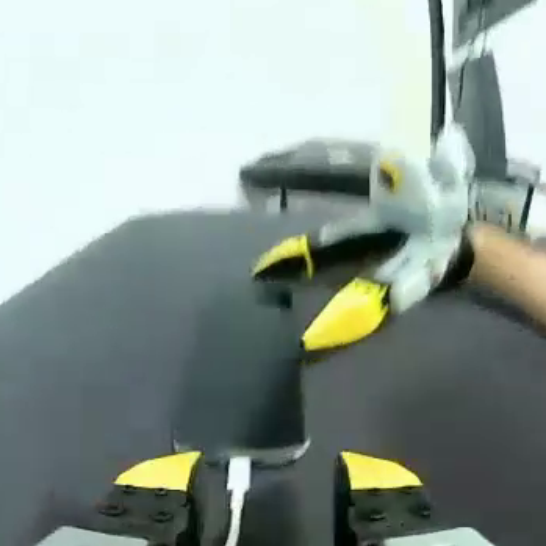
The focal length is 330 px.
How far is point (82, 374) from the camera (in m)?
0.236
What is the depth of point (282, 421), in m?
0.189
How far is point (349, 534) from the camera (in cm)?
6.5
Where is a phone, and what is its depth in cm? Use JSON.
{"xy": [240, 409], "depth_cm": 20.6}
